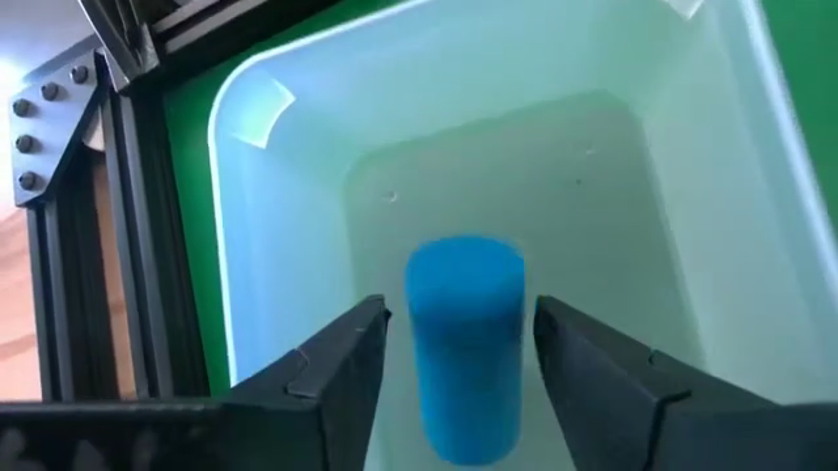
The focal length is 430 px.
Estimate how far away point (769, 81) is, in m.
0.08
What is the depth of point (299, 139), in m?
0.14
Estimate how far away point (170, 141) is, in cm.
20.5
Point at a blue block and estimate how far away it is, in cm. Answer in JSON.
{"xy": [464, 276], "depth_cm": 10.0}
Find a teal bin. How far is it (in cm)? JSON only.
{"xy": [568, 128], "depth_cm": 15.0}
